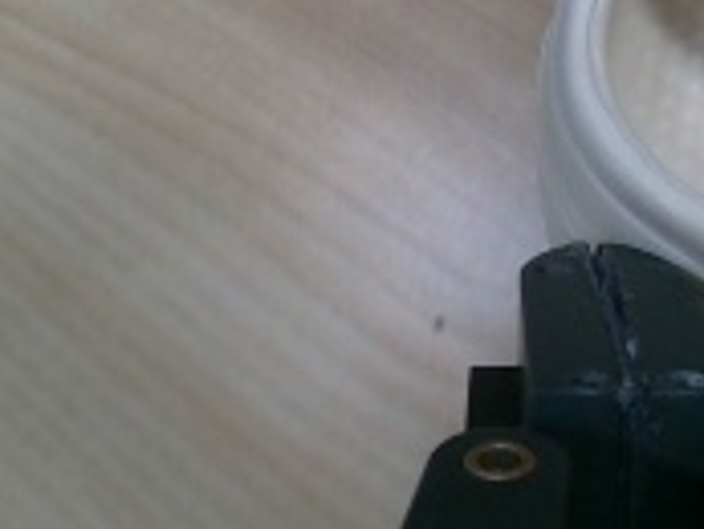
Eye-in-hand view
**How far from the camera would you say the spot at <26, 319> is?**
I'd estimate 19.6cm.

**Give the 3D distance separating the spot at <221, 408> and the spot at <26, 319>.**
Straight line: 5.1cm.

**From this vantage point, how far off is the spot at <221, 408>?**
I'd estimate 17.1cm.

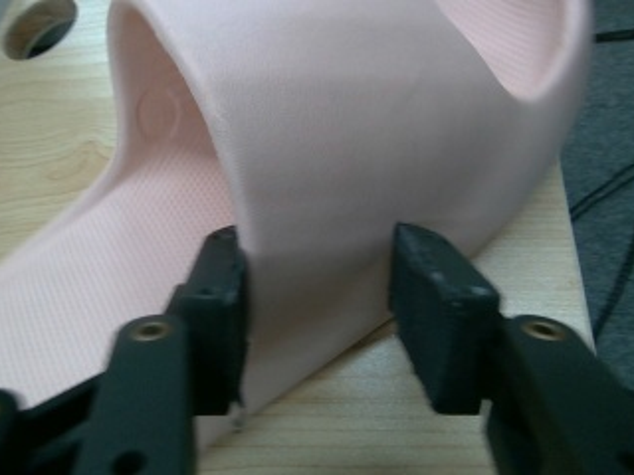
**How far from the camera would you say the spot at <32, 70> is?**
I'd estimate 22.1cm.

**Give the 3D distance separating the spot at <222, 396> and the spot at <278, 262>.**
Straight line: 2.8cm.

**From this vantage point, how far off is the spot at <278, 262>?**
I'd estimate 8.8cm.

